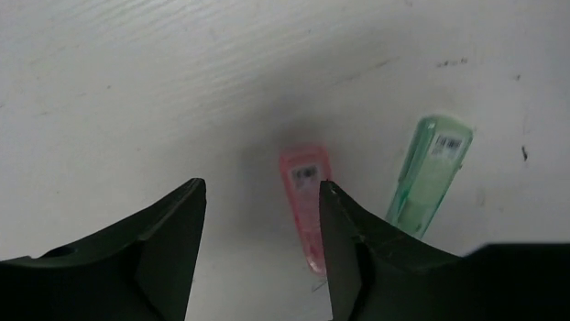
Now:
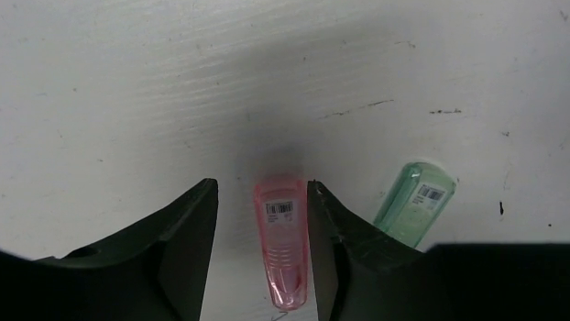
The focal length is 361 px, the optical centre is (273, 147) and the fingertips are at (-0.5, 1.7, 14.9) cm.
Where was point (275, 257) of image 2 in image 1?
[307, 222]
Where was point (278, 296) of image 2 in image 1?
[315, 263]
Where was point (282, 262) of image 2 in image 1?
[315, 227]
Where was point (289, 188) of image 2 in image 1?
[311, 154]
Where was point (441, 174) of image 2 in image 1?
[456, 123]
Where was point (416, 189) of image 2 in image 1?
[433, 141]
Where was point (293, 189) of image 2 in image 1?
[316, 154]
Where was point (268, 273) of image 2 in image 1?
[302, 240]
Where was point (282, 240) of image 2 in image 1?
[311, 204]
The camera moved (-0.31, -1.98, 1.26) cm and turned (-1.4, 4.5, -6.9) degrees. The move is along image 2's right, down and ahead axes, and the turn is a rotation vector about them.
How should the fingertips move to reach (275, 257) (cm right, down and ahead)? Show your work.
In image 1: (307, 222)
Lens distortion: small
With the camera's turn undone = (307, 222) rotated by (1.4, -4.5, 6.9) degrees = (270, 214)
Parallax in y = 214 - 257 = -43 px
Pixels from centre = 214 - 147 = 67 px
Depth = (focal length · move down - pixels from centre · move ahead) / parallax = (361 · (-1.98) - 67 · 1.26) / (-43) = (-714.78 - 84.42) / (-43) = -799.2 / (-43) = 18.6 cm
Right of the camera = (x - centre x) · depth / focal length = (275 - 273) · 18.6 / 361 = 0.1 cm
Down from the camera = (y - centre y) · depth / focal length = (257 - 147) · 18.6 / 361 = 5.7 cm
Offset = (right, down, depth) - fingertips = (0.1, 5.7, 18.6) - (-0.5, 1.7, 14.9) = (0.6, 4.0, 3.7) cm
Would closing now pinch that exact spot? no
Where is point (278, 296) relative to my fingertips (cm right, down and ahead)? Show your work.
In image 1: (315, 263)
Lens distortion: small
With the camera's turn undone = (315, 263) rotated by (1.4, -4.5, 6.9) degrees = (273, 255)
Parallax in y = 255 - 296 = -41 px
Pixels from centre = 255 - 147 = 108 px
Depth = (focal length · move down - pixels from centre · move ahead) / parallax = (361 · (-1.98) - 108 · 1.26) / (-41) = (-714.78 - 136.08) / (-41) = -850.86 / (-41) = 20.8 cm
Right of the camera = (x - centre x) · depth / focal length = (278 - 273) · 20.8 / 361 = 0.3 cm
Down from the camera = (y - centre y) · depth / focal length = (296 - 147) · 20.8 / 361 = 8.6 cm
Offset = (right, down, depth) - fingertips = (0.3, 8.6, 20.8) - (-0.5, 1.7, 14.9) = (0.8, 6.9, 5.9) cm
Would closing now pinch that exact spot? no
